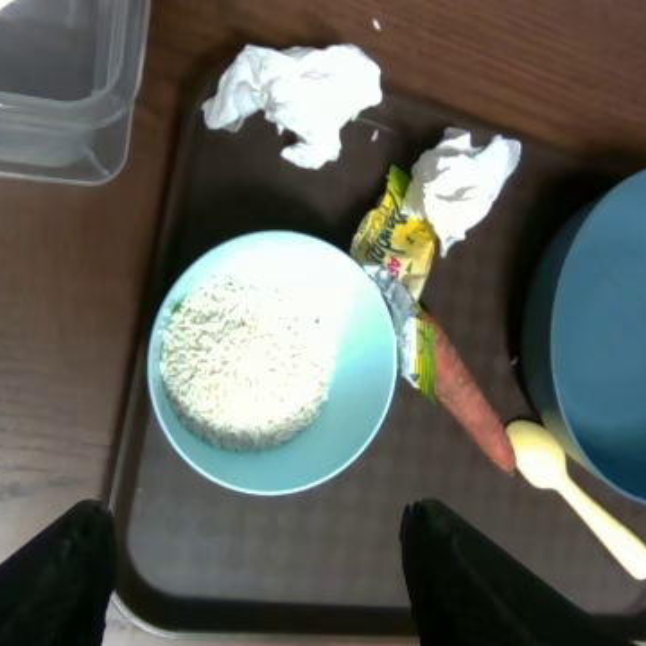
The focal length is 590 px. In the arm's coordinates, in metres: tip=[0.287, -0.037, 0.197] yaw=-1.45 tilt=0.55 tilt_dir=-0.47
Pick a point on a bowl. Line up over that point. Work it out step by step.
Bowl: at (288, 259)
Going straight down, the gripper lands at: (117, 391)
Error right in the picture ~ 0.077 m
Error up in the picture ~ 0.064 m
Picture right, in the arm's axes = (cos(yaw), sin(yaw)) = (cos(-1.45), sin(-1.45)) = (0.121, -0.993)
Picture up, in the arm's axes = (-sin(yaw), cos(yaw)) = (0.993, 0.121)
Move = error right * picture right + error up * picture up = 0.077 * (0.121, -0.993) + 0.064 * (0.993, 0.121) = (0.073, -0.069) m
Goal = tip + move = (0.287, -0.037) + (0.073, -0.069) = (0.360, -0.106) m
Length of the move = sqrt(0.073**2 + (-0.069)**2) = 0.100 m
Lined up already (within 0.02 m)? 0.100 >= 0.02, so no
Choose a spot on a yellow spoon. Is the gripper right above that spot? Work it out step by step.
Yellow spoon: at (539, 449)
Going straight down, the gripper lands at: (117, 391)
Error right in the picture ~ 0.249 m
Error up in the picture ~ -0.042 m
Picture right, in the arm's axes = (cos(yaw), sin(yaw)) = (cos(-1.45), sin(-1.45)) = (0.121, -0.993)
Picture up, in the arm's axes = (-sin(yaw), cos(yaw)) = (0.993, 0.121)
Move = error right * picture right + error up * picture up = 0.249 * (0.121, -0.993) + (-0.042) * (0.993, 0.121) = (-0.012, -0.252) m
Goal = tip + move = (0.287, -0.037) + (-0.012, -0.252) = (0.275, -0.289) m
Length of the move = sqrt((-0.012)**2 + (-0.252)**2) = 0.252 m
Lined up (within 0.02 m)? 0.252 >= 0.02, so no
